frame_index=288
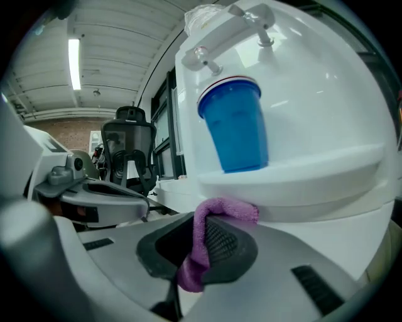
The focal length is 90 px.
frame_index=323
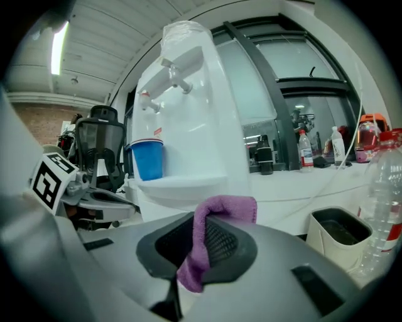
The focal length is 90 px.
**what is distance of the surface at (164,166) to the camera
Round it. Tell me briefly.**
Roughly 0.2 meters from the viewpoint.

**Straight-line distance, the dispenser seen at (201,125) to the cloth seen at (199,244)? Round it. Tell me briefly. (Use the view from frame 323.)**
Around 0.2 meters.

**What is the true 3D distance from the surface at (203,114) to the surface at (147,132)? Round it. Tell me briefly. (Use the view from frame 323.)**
They're about 0.2 meters apart.

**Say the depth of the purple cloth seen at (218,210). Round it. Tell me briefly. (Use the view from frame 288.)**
I'd estimate 0.1 meters.

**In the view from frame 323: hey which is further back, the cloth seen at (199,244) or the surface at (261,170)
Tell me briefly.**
The surface at (261,170) lies farther out.

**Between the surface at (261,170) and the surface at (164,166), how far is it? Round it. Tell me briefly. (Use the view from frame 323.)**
approx 0.6 meters

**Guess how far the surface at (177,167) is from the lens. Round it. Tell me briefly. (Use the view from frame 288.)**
Looks like 1.3 meters.

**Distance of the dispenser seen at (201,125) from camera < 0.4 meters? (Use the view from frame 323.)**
yes

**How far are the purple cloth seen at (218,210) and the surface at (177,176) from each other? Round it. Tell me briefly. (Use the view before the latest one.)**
Straight line: 1.3 meters.

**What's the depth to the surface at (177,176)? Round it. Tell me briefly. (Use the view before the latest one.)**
Roughly 1.3 meters from the viewpoint.

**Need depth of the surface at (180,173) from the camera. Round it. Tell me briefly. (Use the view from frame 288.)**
The surface at (180,173) sits about 1.4 meters away.

